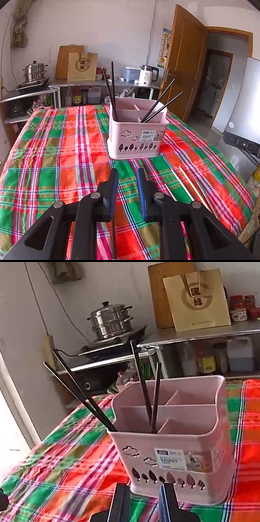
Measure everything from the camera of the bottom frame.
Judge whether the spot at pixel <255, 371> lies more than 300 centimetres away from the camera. No
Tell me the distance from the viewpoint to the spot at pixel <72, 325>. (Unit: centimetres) Around 182.7 centimetres
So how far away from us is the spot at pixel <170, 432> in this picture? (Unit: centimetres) Around 33.2 centimetres
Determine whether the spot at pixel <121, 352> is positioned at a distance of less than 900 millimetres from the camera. No
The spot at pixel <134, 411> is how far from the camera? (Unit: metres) Around 0.356 metres
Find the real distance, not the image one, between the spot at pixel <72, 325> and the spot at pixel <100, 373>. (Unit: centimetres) Around 47.8 centimetres
